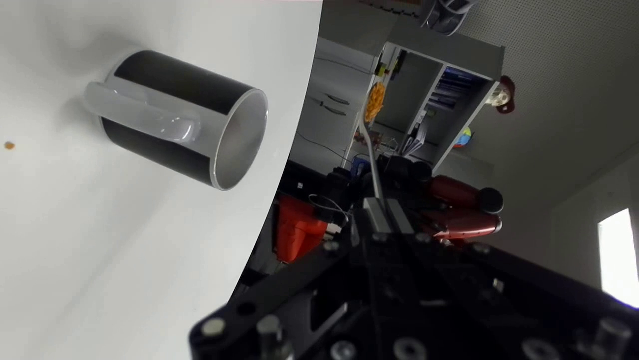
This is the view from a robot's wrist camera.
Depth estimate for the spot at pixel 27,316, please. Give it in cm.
I'd estimate 26.5 centimeters.
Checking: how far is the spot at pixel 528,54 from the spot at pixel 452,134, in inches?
The distance is about 29.6 inches.
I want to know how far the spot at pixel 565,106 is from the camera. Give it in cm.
Estimated at 257.6 centimeters.
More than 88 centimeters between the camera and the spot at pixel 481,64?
Yes.
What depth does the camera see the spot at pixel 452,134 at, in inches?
Roughly 104.8 inches.
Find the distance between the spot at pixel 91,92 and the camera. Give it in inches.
8.3 inches from the camera.
